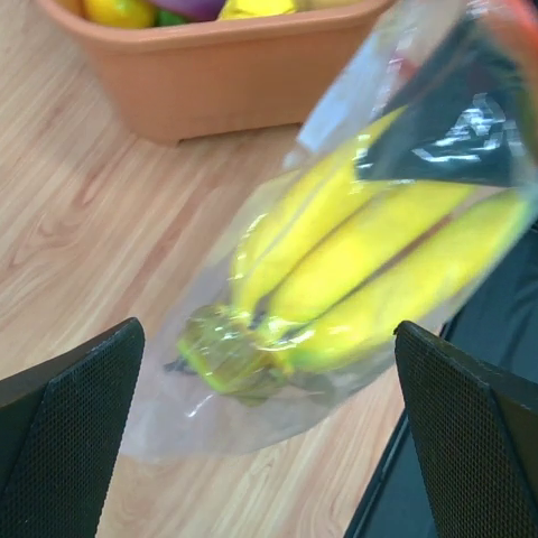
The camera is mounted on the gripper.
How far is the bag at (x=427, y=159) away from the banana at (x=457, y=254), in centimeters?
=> Around 5.6 centimeters, point to point.
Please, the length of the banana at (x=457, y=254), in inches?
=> I make the banana at (x=457, y=254) about 5.6 inches.
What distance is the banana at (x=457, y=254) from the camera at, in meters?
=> It's roughly 0.234 meters from the lens.
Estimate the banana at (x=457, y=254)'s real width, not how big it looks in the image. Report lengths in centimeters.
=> I'd say 3.2 centimeters.
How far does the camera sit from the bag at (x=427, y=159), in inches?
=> It's about 8.4 inches away.
